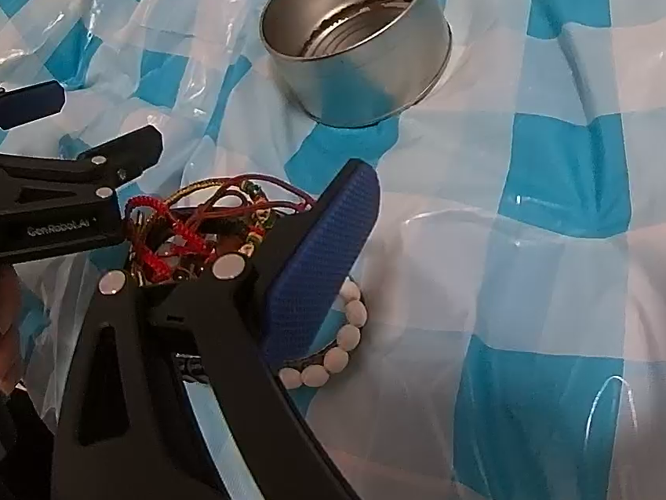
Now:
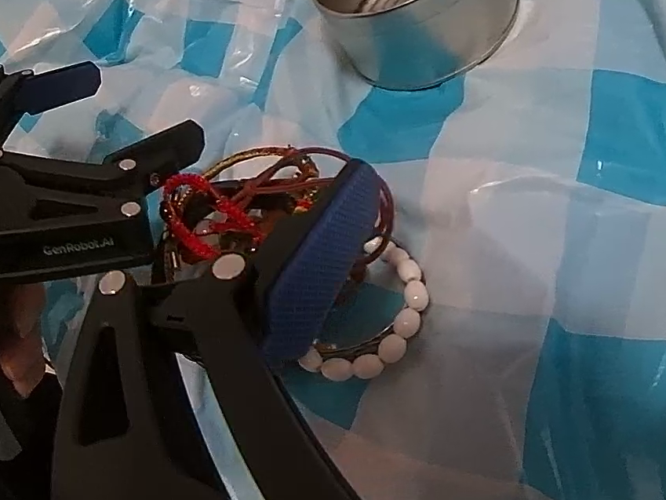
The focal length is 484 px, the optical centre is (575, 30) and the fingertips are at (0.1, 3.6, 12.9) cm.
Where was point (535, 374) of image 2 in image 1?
[459, 384]
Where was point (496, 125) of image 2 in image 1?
[426, 162]
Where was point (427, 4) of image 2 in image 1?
[367, 49]
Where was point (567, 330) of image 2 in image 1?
[488, 346]
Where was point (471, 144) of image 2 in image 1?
[404, 179]
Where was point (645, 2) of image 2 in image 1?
[566, 50]
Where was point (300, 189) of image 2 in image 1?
[251, 216]
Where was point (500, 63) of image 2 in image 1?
[432, 105]
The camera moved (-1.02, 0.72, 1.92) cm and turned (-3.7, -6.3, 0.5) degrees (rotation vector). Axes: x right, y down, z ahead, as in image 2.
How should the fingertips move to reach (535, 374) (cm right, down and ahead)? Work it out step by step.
Match in image 1: (459, 384)
Lens distortion: too large to triangulate
Estimated depth: about 11.0 cm
Right of the camera: about -1.1 cm
Down from the camera: about 9.6 cm
Offset = (right, down, depth) - fingertips = (-1.1, 9.6, 11.0) - (0.1, 3.6, 12.9) = (-1.2, 6.0, -1.9) cm
Between the fingers? no
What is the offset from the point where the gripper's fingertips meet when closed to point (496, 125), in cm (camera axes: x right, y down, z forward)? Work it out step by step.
Match in image 1: (426, 162)
Lens distortion: too large to triangulate
Estimated depth: about 18.9 cm
Right of the camera = (x - centre x) * depth / focal length = (496 - 575) * 18.9 / 484 = -3.1 cm
Down from the camera = (y - centre y) * depth / focal length = (125 - 30) * 18.9 / 484 = 3.7 cm
Offset = (right, down, depth) - fingertips = (-3.1, 3.7, 18.9) - (0.1, 3.6, 12.9) = (-3.2, 0.1, 6.0) cm
Between the fingers? no
